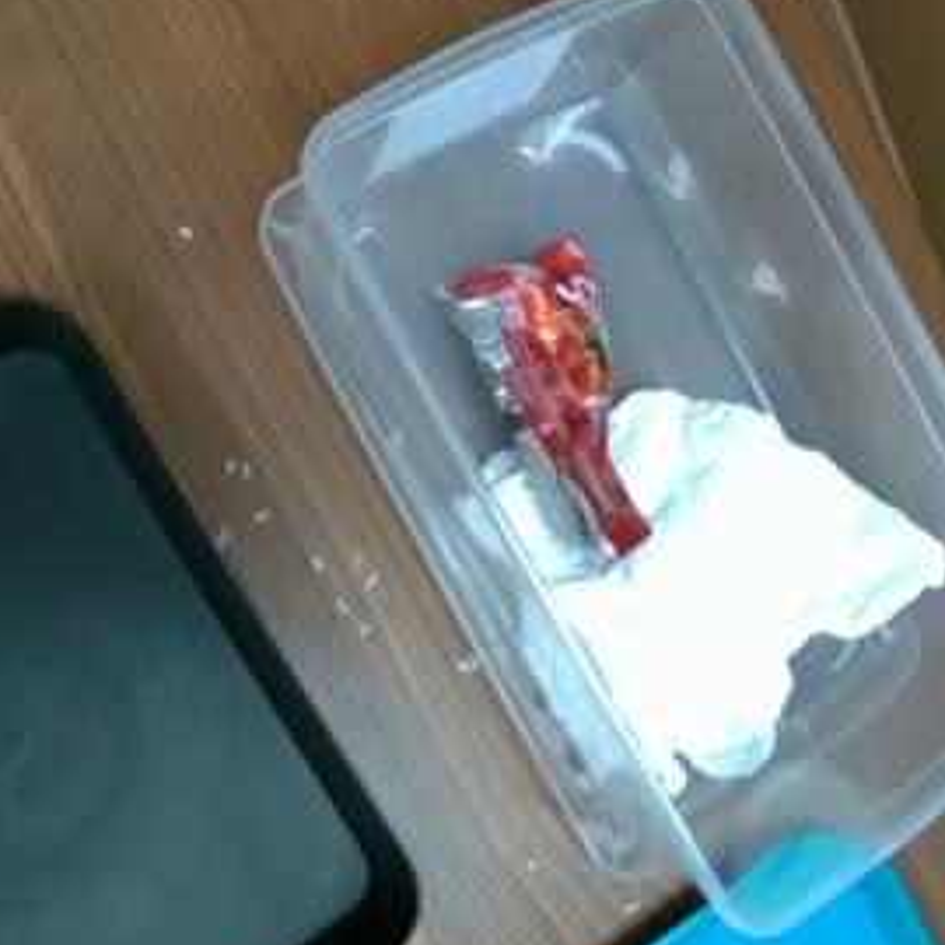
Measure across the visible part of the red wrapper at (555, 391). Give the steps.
Physical size ≈ 12.1 cm
Endpoints: (513, 264), (605, 539)
Size in pixels = sqrt((605 - 513)^2 + (539 - 264)^2) = 290 px
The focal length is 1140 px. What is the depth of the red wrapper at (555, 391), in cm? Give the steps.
Depth = focal length * physical size / size in pixels = 1140 * 12.1 / 290 = 47.6 cm
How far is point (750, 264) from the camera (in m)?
0.493
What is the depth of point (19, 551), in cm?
41.5
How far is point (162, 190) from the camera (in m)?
0.447
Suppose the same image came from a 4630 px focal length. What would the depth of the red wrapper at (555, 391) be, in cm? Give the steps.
Depth = focal length * physical size / size in pixels = 4630 * 12.1 / 290 = 193.2 cm
